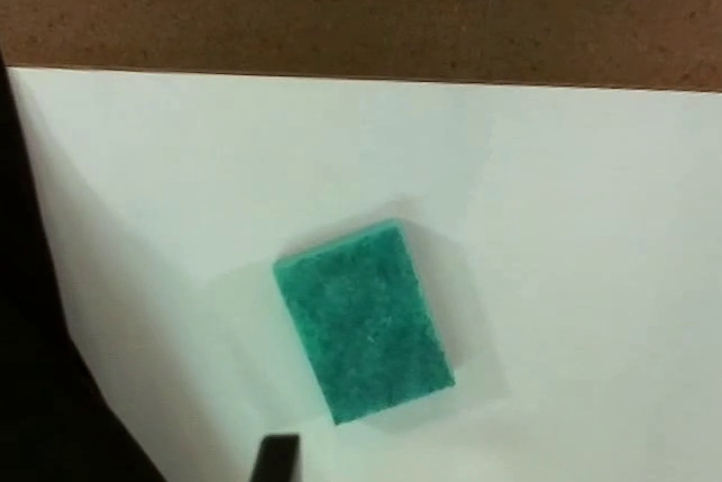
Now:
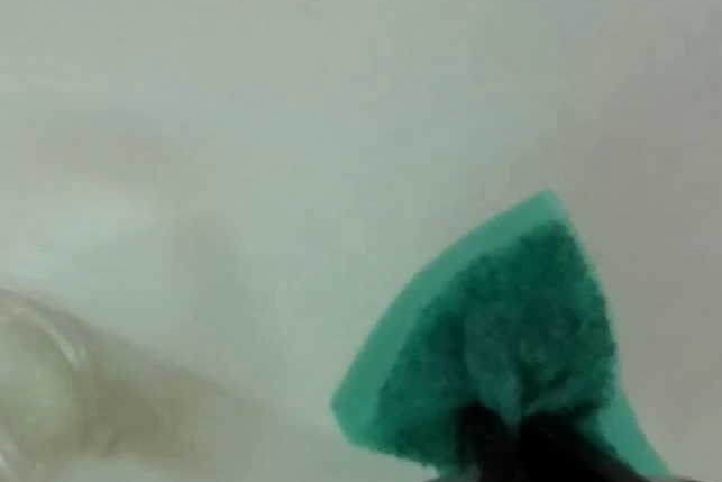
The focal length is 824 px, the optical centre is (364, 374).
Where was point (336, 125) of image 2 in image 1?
[590, 407]
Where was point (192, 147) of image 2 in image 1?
[517, 425]
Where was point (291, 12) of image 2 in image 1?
[568, 361]
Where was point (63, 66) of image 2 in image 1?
[453, 397]
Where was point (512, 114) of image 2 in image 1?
[677, 392]
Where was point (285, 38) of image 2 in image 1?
[565, 373]
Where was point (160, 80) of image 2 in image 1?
[502, 397]
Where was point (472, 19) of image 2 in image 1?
[655, 355]
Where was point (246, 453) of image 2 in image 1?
out of view
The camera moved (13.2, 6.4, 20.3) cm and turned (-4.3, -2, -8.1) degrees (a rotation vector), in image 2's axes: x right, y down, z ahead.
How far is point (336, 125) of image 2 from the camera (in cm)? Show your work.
Match in image 1: (590, 407)
Lens distortion: small
Corrected for the turn = (590, 407) rotated by (4.3, 2, 8.1) degrees = (618, 379)
Shift in x = 618 - 336 = 282 px
Pixels from centre = 618 - 364 = 254 px
Depth = (focal length × move right - pixels from centre × move ahead) / shift = (824 × 13.2 - 254 × 20.3) / 282 = (10876.8 - 5156.2) / 282 = 5720.6 / 282 = 20.3 cm
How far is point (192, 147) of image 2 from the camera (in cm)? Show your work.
Match in image 1: (517, 425)
Lens distortion: small
Corrected for the turn = (517, 425) rotated by (4.3, 2, 8.1) degrees = (542, 387)
Shift in x = 542 - 192 = 350 px
Pixels from centre = 542 - 364 = 178 px
Depth = (focal length × move right - pixels from centre × move ahead) / shift = (824 × 13.2 - 178 × 20.3) / 350 = (10876.8 - 3613.4) / 350 = 7263.4 / 350 = 20.8 cm
